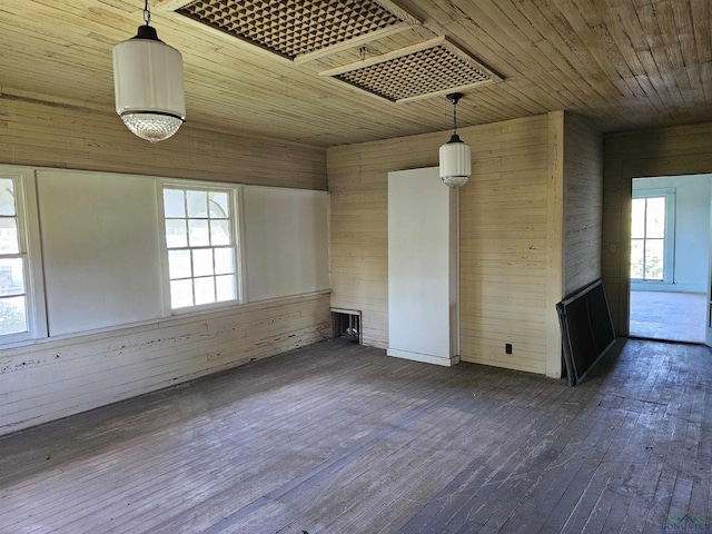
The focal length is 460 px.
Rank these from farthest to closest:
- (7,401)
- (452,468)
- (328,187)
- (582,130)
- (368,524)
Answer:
(328,187)
(582,130)
(7,401)
(452,468)
(368,524)

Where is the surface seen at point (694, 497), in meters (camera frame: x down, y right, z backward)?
(1.35, 1.97, -2.67)

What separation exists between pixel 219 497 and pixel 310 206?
424 cm

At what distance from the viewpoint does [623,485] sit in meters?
2.83

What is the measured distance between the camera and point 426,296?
5.57m

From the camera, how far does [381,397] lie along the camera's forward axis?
443 centimetres

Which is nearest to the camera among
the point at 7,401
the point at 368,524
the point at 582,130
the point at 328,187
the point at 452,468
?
the point at 368,524

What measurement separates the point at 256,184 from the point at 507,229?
10.0ft

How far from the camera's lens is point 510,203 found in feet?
16.8

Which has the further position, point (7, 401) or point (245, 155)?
point (245, 155)

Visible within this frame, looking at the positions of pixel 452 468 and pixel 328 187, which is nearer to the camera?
pixel 452 468

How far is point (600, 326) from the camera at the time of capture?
5.79m

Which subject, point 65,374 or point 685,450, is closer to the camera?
point 685,450

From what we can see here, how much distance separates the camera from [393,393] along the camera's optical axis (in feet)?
15.0

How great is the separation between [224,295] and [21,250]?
6.77 feet

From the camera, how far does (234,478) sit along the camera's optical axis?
3.03 metres

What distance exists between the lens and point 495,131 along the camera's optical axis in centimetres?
516

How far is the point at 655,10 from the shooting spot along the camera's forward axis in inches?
97.6

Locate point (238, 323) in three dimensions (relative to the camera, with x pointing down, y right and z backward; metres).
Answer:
(0.68, -1.41, -5.51)

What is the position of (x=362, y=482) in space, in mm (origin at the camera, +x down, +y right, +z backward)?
(1386, 39, -2947)

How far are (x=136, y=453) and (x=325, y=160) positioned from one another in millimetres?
4529

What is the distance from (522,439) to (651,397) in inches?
65.0

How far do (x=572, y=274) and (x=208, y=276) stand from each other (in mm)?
4136
